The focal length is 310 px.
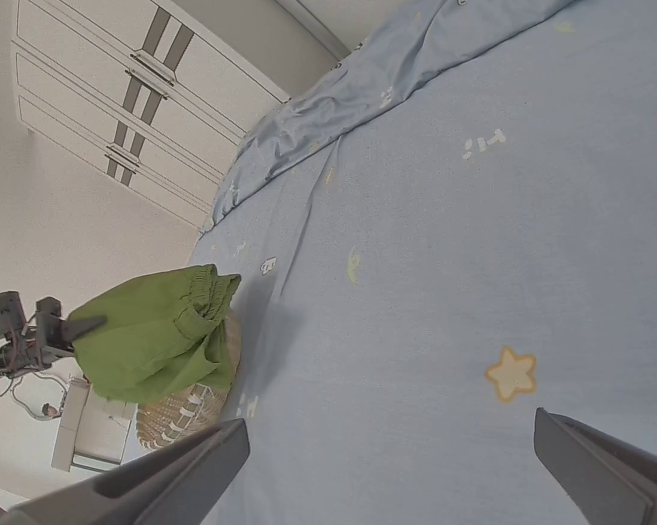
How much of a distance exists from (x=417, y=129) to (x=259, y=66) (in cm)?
101.5

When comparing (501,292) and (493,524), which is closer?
(493,524)

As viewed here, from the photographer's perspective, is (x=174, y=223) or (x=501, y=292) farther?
(x=174, y=223)

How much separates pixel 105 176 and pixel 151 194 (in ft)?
1.307

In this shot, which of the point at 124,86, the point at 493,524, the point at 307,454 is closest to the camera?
the point at 493,524

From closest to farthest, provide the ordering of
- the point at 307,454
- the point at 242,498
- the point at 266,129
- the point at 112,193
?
the point at 307,454
the point at 242,498
the point at 266,129
the point at 112,193

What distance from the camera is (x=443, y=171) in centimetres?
32.0

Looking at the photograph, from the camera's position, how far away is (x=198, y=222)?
91.79 inches

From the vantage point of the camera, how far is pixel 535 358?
165 mm

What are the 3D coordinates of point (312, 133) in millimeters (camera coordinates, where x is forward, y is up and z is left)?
(679, 290, 43)

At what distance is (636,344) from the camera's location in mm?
118

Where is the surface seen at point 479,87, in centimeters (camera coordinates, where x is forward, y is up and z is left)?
(34.5, 23.5, -19.1)

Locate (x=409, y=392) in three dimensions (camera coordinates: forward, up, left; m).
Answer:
(0.227, -0.103, -0.062)

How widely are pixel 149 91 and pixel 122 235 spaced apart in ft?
4.796

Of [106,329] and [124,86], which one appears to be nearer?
[106,329]

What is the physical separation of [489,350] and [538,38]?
16.38 inches

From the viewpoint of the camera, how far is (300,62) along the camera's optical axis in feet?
4.179

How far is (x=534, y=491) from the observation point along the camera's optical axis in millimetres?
126

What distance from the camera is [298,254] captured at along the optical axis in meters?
0.490

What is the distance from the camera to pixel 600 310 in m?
0.144

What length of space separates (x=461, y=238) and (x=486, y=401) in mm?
142

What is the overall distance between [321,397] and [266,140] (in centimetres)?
72.6

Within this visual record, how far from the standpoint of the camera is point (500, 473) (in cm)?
14.6
